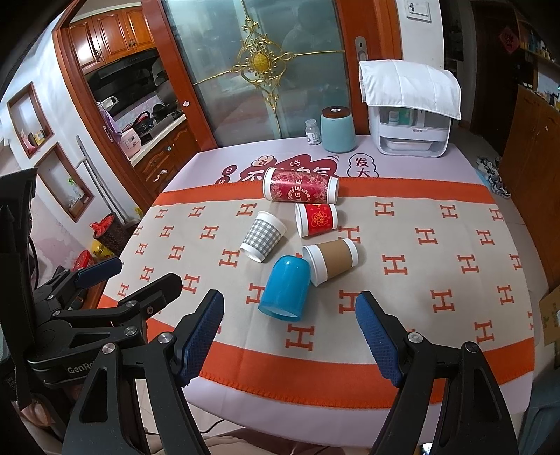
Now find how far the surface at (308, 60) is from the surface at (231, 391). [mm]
928
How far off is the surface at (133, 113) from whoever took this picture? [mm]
1485
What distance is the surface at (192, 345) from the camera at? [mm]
79
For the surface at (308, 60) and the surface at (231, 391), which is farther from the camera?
surface at (308, 60)
